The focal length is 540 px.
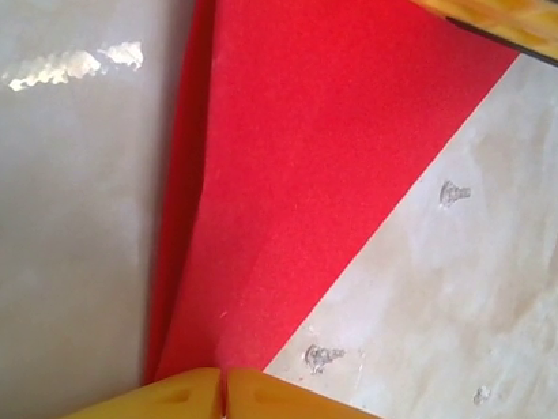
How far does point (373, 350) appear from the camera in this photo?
0.126 metres

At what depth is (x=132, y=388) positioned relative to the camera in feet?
0.272

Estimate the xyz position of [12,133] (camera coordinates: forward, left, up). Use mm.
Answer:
(63, 33, 9)

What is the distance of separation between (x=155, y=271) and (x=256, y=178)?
0.023 metres

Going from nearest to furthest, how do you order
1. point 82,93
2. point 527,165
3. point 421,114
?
point 82,93, point 421,114, point 527,165

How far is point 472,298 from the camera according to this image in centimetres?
15.4

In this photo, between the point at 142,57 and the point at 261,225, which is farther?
the point at 261,225

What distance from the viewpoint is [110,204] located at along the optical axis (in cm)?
7.4

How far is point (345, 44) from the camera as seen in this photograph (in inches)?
3.88

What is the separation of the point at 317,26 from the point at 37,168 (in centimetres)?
5.3

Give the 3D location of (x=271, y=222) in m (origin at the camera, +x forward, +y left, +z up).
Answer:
(0.096, 0.002, -0.002)

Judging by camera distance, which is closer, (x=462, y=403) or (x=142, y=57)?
(x=142, y=57)

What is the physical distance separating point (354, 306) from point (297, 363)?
0.72 inches

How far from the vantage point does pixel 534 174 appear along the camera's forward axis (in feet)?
0.544

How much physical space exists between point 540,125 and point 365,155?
8.0 centimetres

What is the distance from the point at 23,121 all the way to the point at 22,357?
3.2 centimetres

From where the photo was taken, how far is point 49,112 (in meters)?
0.066

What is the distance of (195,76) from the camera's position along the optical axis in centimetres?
7.9

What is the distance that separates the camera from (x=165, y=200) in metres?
0.080

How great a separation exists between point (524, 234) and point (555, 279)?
0.035m

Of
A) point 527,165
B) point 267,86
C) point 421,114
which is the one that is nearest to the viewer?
point 267,86

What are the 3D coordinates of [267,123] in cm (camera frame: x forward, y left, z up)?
(9.0, 0.2, 1.5)

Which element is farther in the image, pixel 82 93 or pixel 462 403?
pixel 462 403
